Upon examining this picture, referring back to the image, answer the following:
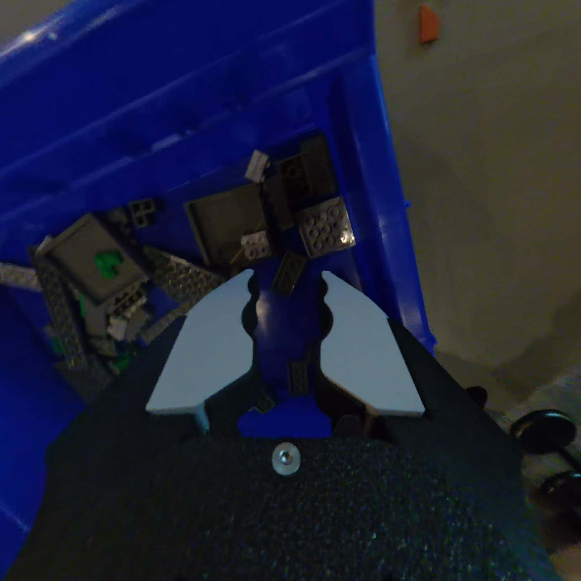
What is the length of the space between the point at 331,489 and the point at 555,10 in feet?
0.75

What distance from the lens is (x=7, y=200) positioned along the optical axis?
0.11 m

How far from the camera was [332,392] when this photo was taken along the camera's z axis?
2.73 inches

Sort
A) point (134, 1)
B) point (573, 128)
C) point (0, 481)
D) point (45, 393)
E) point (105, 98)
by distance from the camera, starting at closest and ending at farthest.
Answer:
1. point (134, 1)
2. point (105, 98)
3. point (573, 128)
4. point (0, 481)
5. point (45, 393)

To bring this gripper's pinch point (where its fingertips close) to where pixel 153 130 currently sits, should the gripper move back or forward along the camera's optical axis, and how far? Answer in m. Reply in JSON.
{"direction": "back", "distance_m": 0.049}

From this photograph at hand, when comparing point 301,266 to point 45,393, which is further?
point 45,393

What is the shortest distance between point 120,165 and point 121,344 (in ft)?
0.47

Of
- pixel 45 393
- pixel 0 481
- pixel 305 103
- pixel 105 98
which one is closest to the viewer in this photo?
pixel 105 98

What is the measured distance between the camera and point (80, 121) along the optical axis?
0.258 feet

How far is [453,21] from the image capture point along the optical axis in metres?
0.12

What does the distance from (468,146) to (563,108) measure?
4.9cm

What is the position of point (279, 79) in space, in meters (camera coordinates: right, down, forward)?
(-0.004, -0.079, 0.091)

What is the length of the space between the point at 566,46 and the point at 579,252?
0.12 metres

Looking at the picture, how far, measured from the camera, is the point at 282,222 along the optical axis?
15.4 centimetres

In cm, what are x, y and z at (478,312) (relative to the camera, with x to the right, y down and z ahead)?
(13.6, 1.6, 17.6)

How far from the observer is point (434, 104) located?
0.14 metres

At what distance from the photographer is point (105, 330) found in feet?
0.61

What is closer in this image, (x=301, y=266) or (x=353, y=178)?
(x=353, y=178)

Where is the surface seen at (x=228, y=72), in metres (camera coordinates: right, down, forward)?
(-0.020, -0.071, 0.079)

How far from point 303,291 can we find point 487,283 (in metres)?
0.13

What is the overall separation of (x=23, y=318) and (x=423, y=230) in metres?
0.31

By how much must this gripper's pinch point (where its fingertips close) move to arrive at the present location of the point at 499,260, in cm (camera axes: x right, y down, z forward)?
(14.1, -1.1, 1.9)

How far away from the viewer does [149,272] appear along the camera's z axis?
16.5cm

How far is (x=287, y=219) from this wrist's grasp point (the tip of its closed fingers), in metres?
0.04

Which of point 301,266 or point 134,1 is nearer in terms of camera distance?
point 134,1

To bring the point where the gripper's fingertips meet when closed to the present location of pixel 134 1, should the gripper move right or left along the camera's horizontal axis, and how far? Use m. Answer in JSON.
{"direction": "left", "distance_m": 0.032}

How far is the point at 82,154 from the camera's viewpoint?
0.308 feet
